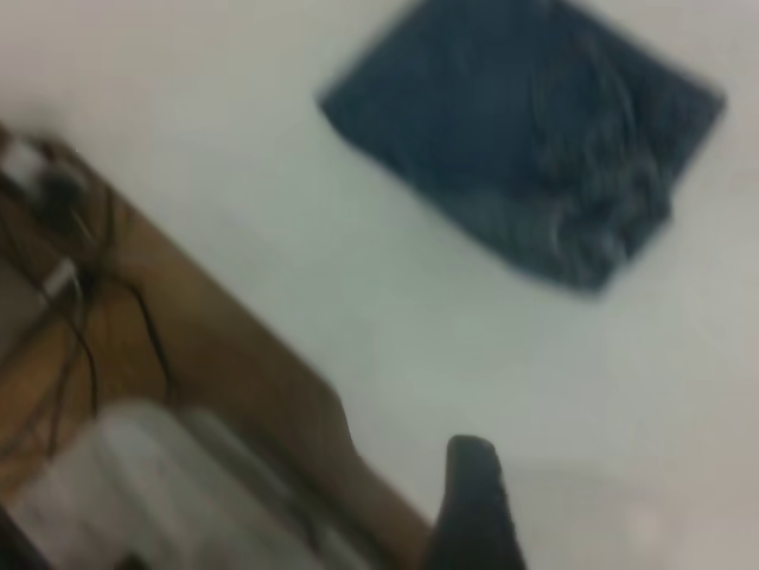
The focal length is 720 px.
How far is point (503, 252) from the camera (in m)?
0.510
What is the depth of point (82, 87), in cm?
59.7
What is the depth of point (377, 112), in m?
0.547
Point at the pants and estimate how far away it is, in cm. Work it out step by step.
Position in the image: (521, 131)
Edge pixels: (383, 38), (671, 211)
Apparent size = √((671 - 383)² + (211 - 38)²) = 336 px
Actual size ≈ 25.0 cm
Distance = focal length × actual size / apparent size = 720 × 25.0 / 336 = 53.6 cm
